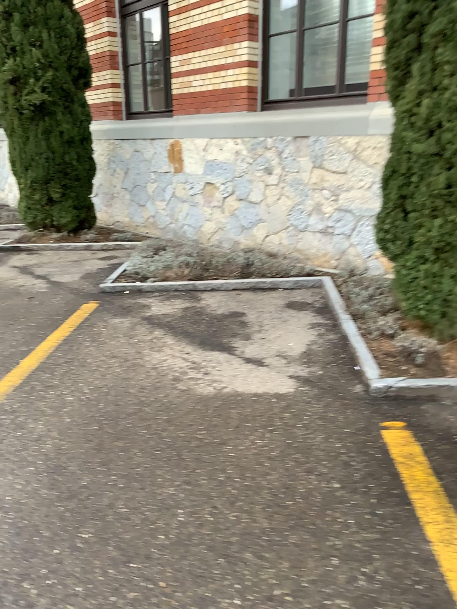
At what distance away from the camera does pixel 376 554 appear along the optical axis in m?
1.79

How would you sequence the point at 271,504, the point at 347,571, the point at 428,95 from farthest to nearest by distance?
the point at 428,95 → the point at 271,504 → the point at 347,571

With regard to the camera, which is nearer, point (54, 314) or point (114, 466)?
point (114, 466)

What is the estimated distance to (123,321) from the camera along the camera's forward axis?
4.31 metres

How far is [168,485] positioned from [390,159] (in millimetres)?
2258

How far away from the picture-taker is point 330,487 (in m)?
2.15

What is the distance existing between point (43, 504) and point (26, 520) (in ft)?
0.32

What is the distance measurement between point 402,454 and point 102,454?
142cm

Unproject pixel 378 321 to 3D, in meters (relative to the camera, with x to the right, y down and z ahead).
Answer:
(1.07, 0.17, 3.56)

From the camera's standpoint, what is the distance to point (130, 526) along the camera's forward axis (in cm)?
198

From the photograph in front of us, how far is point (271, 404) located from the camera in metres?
2.86

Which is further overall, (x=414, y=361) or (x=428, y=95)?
(x=414, y=361)

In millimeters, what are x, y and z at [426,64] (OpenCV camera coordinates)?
(1064, -1253, 2701)

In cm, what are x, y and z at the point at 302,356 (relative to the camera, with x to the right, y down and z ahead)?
(51, 40, 344)

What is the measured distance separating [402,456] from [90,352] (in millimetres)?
2296

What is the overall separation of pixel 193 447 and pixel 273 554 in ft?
2.52

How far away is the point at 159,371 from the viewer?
3.34 metres

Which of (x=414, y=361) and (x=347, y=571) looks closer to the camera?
(x=347, y=571)

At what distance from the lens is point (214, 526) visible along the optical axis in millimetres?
1960

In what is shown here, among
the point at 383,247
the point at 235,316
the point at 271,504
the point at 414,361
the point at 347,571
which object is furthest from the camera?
the point at 235,316

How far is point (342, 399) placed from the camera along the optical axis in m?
2.86

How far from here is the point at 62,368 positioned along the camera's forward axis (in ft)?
11.3

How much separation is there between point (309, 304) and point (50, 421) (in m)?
2.51
